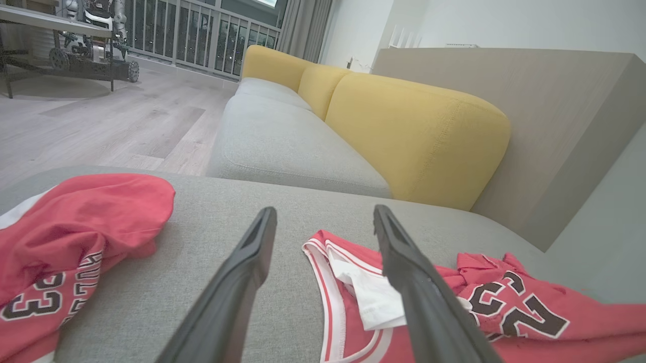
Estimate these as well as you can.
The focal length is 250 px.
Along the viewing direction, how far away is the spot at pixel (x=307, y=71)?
250.8 cm.

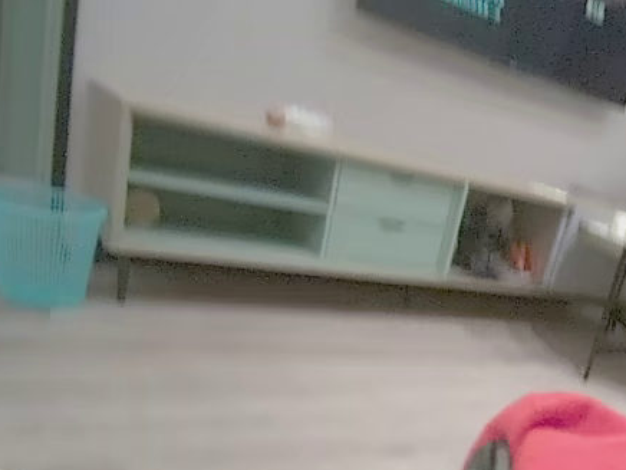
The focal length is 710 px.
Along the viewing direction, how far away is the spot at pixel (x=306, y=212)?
231.3 cm.

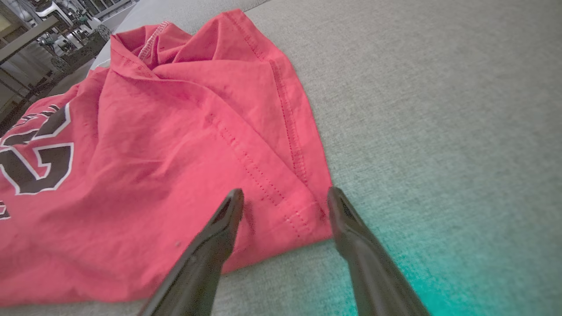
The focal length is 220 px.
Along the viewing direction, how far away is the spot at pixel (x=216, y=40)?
17.3 cm.

